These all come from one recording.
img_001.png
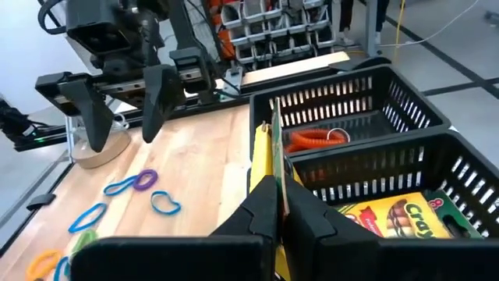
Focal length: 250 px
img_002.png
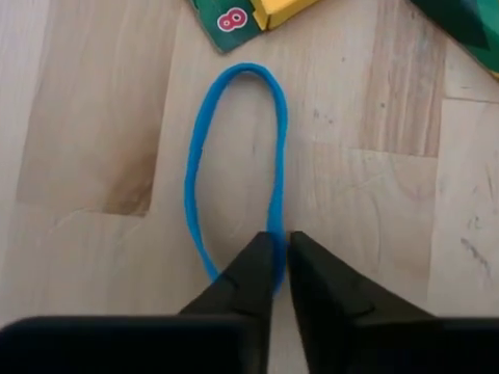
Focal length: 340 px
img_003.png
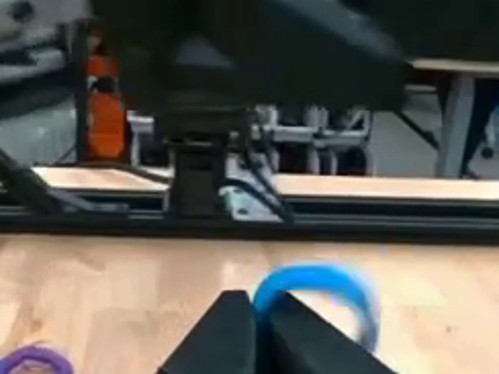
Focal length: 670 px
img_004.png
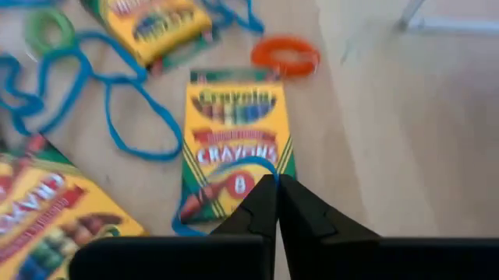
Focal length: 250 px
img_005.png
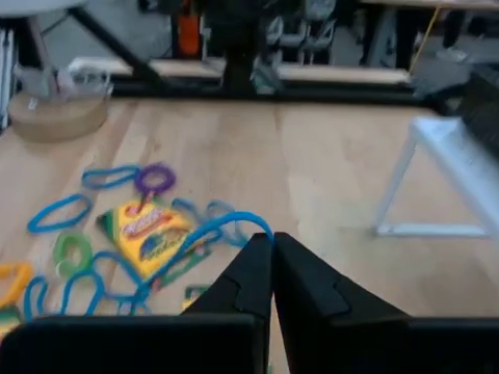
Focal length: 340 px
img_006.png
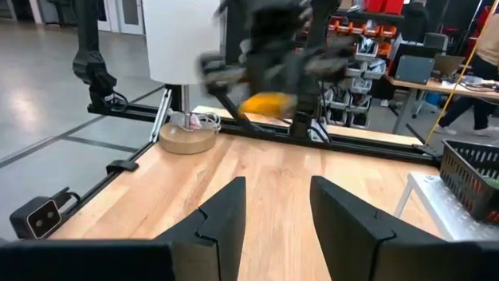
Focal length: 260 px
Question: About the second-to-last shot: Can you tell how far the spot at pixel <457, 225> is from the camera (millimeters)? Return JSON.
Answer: {"estimate_mm": 402}

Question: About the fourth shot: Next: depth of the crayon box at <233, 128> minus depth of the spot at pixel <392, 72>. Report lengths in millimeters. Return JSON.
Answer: {"estimate_mm": -54}

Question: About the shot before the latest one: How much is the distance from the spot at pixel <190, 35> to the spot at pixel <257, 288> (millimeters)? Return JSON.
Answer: {"estimate_mm": 2657}

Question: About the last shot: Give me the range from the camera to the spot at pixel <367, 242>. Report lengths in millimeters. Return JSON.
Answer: {"estimate_mm": 62}

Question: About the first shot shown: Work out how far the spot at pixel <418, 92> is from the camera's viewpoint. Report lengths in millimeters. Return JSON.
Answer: {"estimate_mm": 224}

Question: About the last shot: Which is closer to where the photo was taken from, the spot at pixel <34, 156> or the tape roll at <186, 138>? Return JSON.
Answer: {"estimate": "tape roll at <186, 138>"}

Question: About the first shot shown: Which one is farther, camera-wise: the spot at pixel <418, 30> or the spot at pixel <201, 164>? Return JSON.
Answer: {"estimate": "spot at pixel <418, 30>"}

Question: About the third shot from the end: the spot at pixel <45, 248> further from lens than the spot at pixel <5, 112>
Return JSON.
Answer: {"estimate": false}

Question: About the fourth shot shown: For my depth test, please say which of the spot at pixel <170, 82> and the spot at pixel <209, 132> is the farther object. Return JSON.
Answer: {"estimate": "spot at pixel <170, 82>"}

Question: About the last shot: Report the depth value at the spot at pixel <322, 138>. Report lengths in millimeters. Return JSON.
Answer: {"estimate_mm": 721}

